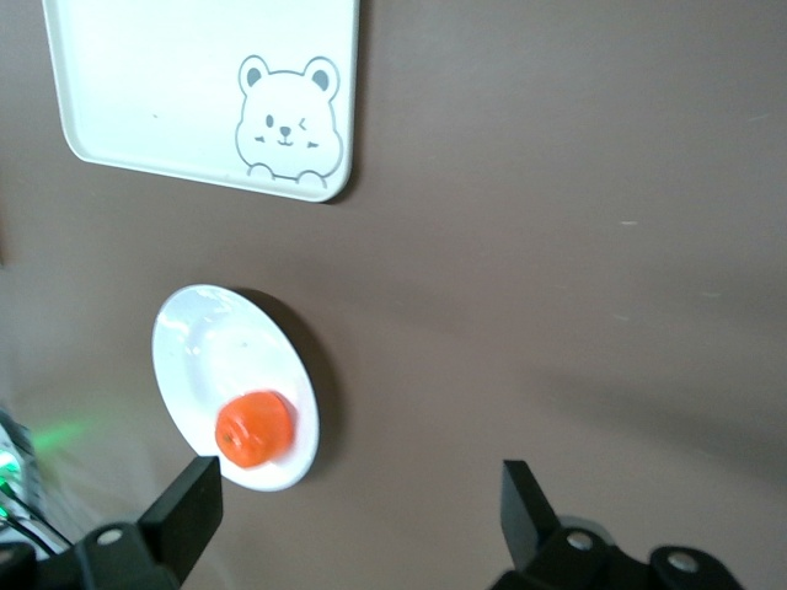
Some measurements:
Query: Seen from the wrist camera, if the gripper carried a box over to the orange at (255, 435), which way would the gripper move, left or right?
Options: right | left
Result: left
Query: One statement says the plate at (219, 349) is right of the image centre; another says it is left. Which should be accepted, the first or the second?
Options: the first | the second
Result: the second
